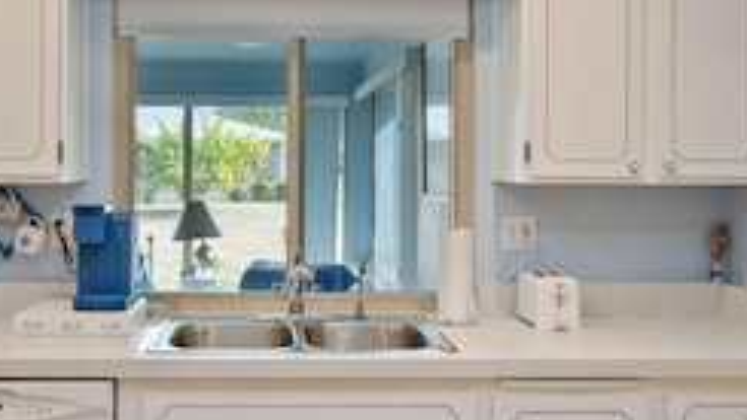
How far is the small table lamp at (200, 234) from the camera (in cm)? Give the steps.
Opposite edges: (190, 197), (207, 271)
Physical size: about 24.4 cm
Size in pixels = sqrt((207 - 190)^2 + (271 - 197)^2) = 76 px
Focal length: about 930 px
Distance from the camera = focal length * physical size / size in pixels = 930 * 24.4 / 76 = 298.6 cm
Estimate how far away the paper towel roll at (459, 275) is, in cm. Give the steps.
Opposite edges: (457, 226), (457, 325)
Physical size: about 29.5 cm
Size in pixels = 325 - 226 = 99 px
Distance from the camera = focal length * physical size / size in pixels = 930 * 29.5 / 99 = 277.1 cm
